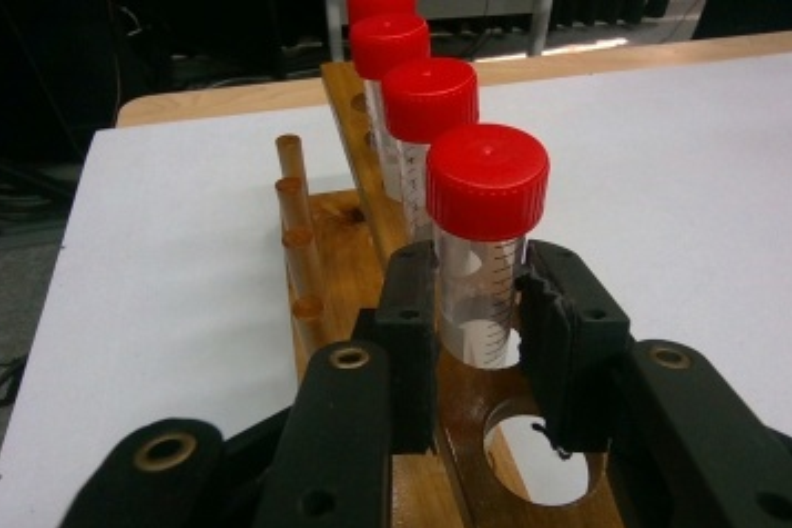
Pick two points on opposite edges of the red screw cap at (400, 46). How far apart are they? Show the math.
Real size ≈ 2.0 cm
Opposite edges: (351, 46), (429, 46)
Size in pixels = 429 − 351 = 78 px
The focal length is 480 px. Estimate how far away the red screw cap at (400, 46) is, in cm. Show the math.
Depth = focal length × real size ÷ size in pixels = 480 × 2.0 ÷ 78 = 12.3 cm
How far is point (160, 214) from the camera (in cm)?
27.2
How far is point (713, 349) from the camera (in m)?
0.218
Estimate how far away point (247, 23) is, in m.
1.472
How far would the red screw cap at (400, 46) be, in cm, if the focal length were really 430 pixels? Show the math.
Depth = focal length × real size ÷ size in pixels = 430 × 2.0 ÷ 78 = 11.0 cm
